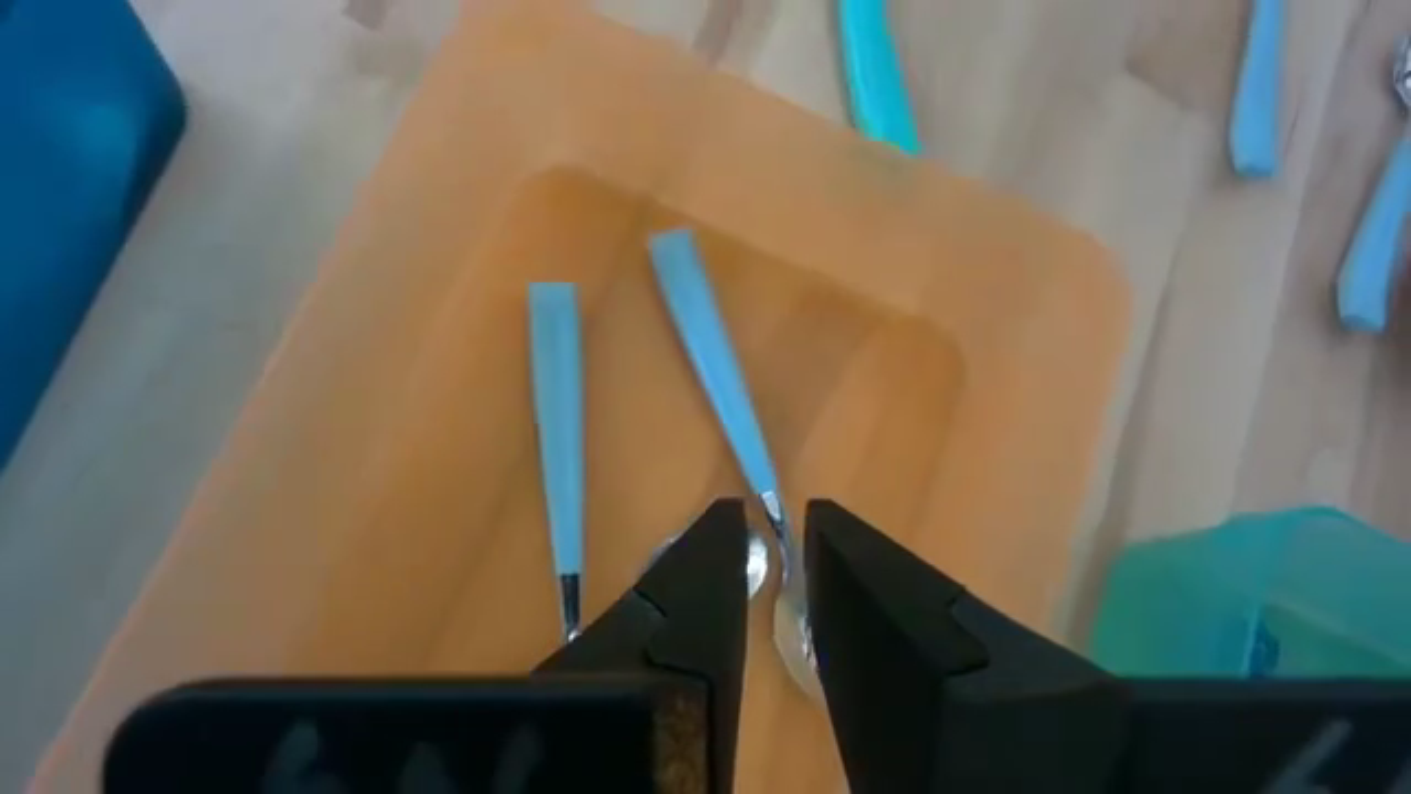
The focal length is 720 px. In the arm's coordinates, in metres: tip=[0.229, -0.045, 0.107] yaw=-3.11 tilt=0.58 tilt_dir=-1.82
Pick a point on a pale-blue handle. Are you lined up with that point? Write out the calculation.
Pale-blue handle: at (684, 283)
Spot straight below the gripper: (678, 541)
Offset right in the picture ~ 0.001 m
Offset up in the picture ~ 0.081 m
Picture right, in the arm's axes = (cos(yaw), sin(yaw)) = (cos(-3.11), sin(-3.11)) = (-1.000, -0.032)
Picture up, in the arm's axes = (-sin(yaw), cos(yaw)) = (0.032, -1.000)
Move = offset right * picture right + offset up * picture up = 0.001 * (-1.000, -0.032) + 0.081 * (0.032, -1.000) = (0.002, -0.081) m
Goal = tip + move = (0.229, -0.045) + (0.002, -0.081) = (0.231, -0.126) m
Length of the move = sqrt(0.002**2 + (-0.081)**2) = 0.081 m
Lined up (within 0.02 m)? 0.081 >= 0.02, so no
